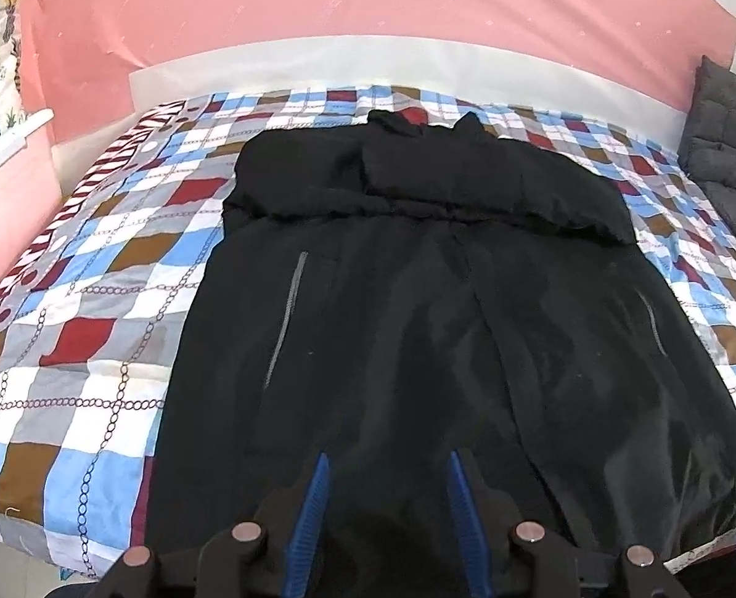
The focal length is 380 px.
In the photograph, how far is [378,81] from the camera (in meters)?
0.84

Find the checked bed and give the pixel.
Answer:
[82,331]

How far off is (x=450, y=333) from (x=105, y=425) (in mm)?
271

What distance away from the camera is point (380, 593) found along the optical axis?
14.8cm

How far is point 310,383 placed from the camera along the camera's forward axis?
0.23 meters

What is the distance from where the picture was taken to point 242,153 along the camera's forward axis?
17.72 inches

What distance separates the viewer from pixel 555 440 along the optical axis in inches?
8.15

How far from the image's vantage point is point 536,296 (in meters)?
0.31

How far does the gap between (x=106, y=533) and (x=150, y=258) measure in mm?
290

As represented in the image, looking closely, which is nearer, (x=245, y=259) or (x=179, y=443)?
(x=179, y=443)

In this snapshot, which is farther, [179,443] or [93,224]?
[93,224]

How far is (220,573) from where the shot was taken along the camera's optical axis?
5.4 cm

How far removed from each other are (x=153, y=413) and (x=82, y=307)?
6.98 inches

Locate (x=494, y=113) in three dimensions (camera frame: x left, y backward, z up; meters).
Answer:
(-0.294, -0.809, 0.462)

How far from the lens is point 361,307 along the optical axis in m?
0.28

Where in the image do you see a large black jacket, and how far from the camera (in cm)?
[439,307], 29.2 cm

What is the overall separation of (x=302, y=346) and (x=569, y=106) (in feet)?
3.30

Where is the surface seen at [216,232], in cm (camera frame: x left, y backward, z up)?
(17.5, -41.4, 8.2)

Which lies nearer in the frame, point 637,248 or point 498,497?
point 498,497
